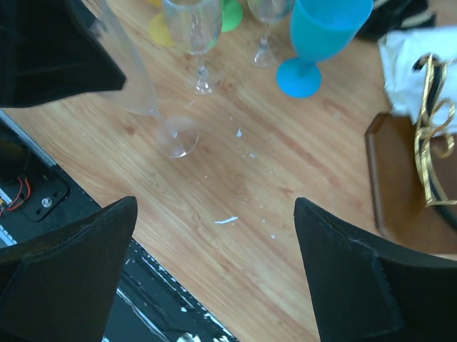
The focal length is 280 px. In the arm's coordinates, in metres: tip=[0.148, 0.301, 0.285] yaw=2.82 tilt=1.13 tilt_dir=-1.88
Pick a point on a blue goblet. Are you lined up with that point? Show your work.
Blue goblet: pixel (318, 25)
Going straight down, the gripper lands at: (223, 229)
Gap right in the picture ~ 0.102 m
Gap up in the picture ~ 0.205 m
Picture right, in the arm's axes = (cos(yaw), sin(yaw)) = (cos(2.82), sin(2.82)) = (-0.949, 0.316)
Picture up, in the arm's axes = (-sin(yaw), cos(yaw)) = (-0.316, -0.949)
Move = gap right * picture right + gap up * picture up = 0.102 * (-0.949, 0.316) + 0.205 * (-0.316, -0.949) = (-0.162, -0.162) m
Target = tip + move = (0.148, 0.301) + (-0.162, -0.162) = (-0.014, 0.139) m
Distance to move = sqrt((-0.162)**2 + (-0.162)**2) = 0.229 m
Lined up (within 0.02 m)? 0.229 >= 0.02, so no
